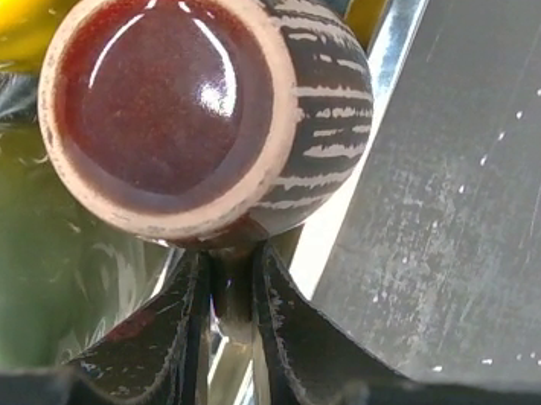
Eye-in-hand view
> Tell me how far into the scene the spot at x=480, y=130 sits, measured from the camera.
0.182 m
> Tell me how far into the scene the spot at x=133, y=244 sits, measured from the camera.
0.161 m
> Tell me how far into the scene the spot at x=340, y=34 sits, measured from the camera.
0.104 m
